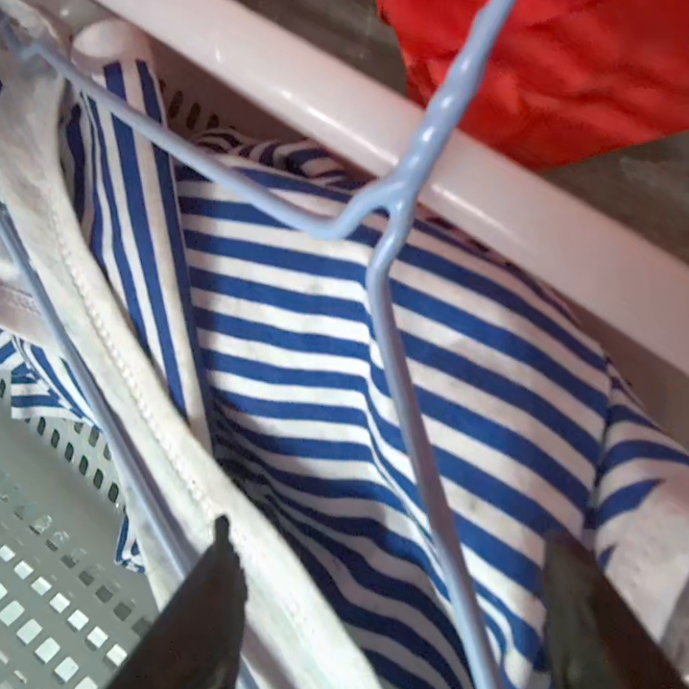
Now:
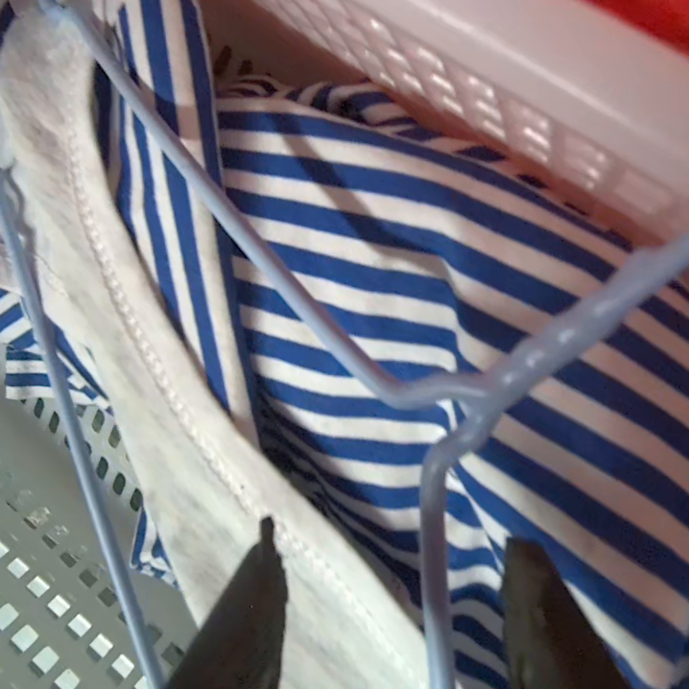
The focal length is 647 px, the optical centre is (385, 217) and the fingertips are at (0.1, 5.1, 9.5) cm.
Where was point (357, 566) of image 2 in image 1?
[289, 558]
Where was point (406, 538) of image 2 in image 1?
[347, 524]
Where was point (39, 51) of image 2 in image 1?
[23, 115]
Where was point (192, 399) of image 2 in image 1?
[157, 408]
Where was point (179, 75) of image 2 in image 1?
[140, 135]
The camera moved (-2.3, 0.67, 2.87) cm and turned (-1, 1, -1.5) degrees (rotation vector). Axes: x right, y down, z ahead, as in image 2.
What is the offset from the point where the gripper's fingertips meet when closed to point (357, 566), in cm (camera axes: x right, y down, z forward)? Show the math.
Same point in image 1: (289, 558)
Lens distortion: small
With the camera's turn undone = (289, 558) rotated by (1, -1, 1.5) degrees = (270, 542)
Shift in x = 270 − 357 = -87 px
Pixels from centre = 270 − 385 = -115 px
Depth = (focal length × move right − pixels from centre × move ahead) / shift = (647 × (-2.3) − (-115) × 2.87) / (-87) = (-1488.1 − (-330.05)) / (-87) = -1158.05 / (-87) = 13.3 cm
Right of the camera ≈ -0.6 cm
Down from the camera ≈ 6.7 cm
From the fingertips = (right, down, depth) − fingertips = (-0.6, 6.7, 13.3) − (0.1, 5.1, 9.5) = (-0.7, 1.6, 3.8) cm
If I closed now, would that point be between the fingertips? no
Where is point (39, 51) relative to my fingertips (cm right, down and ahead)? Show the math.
Same point in image 1: (23, 115)
Lens distortion: small, but non-square pixels can throw off triangulation
Estimated depth ≈ 16.7 cm
Right of the camera ≈ -8.9 cm
Down from the camera ≈ -4.0 cm
From the fingertips = (right, down, depth) − fingertips = (-8.9, -4.0, 16.7) − (0.1, 5.1, 9.5) = (-9.0, -9.1, 7.2) cm
If I closed now, would that point be between the fingertips? no
